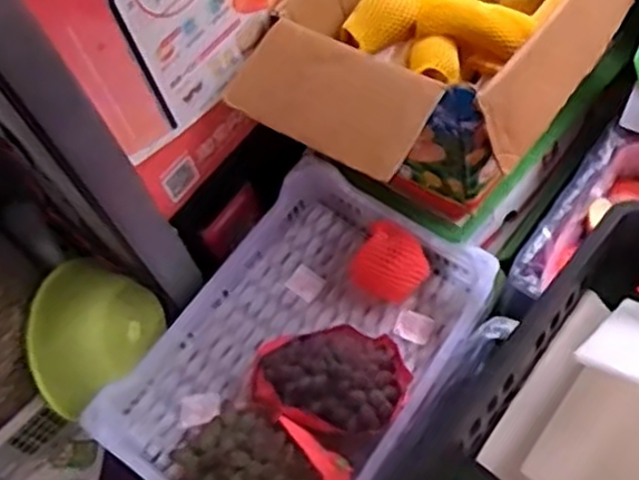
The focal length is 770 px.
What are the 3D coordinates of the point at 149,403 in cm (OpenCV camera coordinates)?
(-21.8, 20.8, 107.8)

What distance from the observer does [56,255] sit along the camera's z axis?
110.0 centimetres

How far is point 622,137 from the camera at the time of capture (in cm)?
110.1

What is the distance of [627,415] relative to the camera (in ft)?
2.359

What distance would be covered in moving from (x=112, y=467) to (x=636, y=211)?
2.586 feet

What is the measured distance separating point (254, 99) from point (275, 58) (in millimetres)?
59

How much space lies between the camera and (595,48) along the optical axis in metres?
0.948

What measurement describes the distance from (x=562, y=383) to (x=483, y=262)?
258 millimetres

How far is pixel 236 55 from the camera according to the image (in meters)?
0.995

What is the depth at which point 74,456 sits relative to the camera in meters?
1.168

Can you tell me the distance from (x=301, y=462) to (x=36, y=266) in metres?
0.440

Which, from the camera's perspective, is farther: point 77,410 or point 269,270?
point 269,270

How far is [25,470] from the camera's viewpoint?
3.698ft

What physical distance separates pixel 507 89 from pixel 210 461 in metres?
0.547

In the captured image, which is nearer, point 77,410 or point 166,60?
point 166,60

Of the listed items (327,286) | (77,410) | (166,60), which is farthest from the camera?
(327,286)

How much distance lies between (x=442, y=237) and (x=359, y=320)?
0.162 meters

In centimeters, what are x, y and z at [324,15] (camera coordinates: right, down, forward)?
(0.7, -32.0, 107.2)

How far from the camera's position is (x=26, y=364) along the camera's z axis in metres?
1.019

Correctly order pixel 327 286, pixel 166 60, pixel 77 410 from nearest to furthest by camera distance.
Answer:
pixel 166 60 → pixel 77 410 → pixel 327 286

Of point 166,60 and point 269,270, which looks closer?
point 166,60

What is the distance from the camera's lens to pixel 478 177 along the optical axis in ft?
3.342

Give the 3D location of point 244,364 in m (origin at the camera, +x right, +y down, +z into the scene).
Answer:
(-0.097, 0.163, 1.091)
